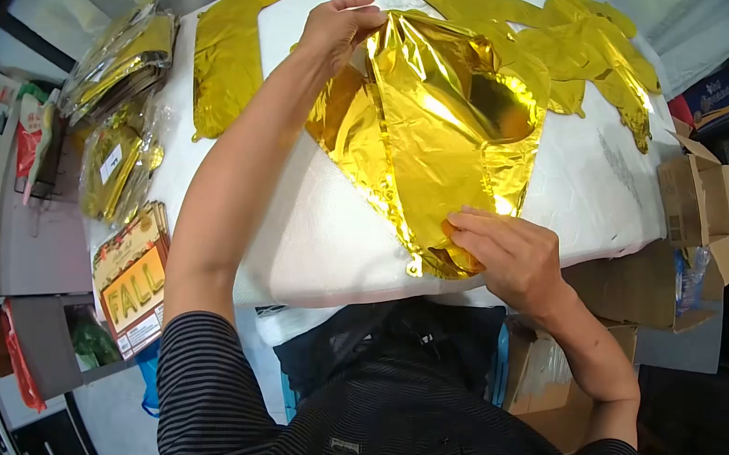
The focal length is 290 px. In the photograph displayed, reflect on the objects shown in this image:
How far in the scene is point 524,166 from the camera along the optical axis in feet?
1.098

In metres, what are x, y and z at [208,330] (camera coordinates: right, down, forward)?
(-0.121, 0.075, 0.189)

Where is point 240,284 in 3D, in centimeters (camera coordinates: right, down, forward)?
(-15.6, 6.8, 33.4)

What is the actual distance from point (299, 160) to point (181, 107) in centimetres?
24.4

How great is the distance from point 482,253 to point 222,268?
0.229 meters

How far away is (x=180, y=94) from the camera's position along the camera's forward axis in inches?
14.79

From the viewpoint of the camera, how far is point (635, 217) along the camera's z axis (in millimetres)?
317

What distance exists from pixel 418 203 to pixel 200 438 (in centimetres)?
29.1

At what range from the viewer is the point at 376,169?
341 mm

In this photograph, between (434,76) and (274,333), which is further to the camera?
(274,333)

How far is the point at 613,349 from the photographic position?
9.34 inches

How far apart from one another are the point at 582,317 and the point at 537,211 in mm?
147

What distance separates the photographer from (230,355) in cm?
18.8

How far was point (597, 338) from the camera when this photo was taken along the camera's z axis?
0.241 metres

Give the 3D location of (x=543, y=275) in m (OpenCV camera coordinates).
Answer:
(0.160, 0.040, 0.222)

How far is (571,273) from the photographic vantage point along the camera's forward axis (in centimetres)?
71.4

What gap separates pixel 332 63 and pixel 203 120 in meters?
0.219

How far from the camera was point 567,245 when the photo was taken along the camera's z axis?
0.318 meters

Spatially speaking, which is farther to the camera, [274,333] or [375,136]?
[274,333]

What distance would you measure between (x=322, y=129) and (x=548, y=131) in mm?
314
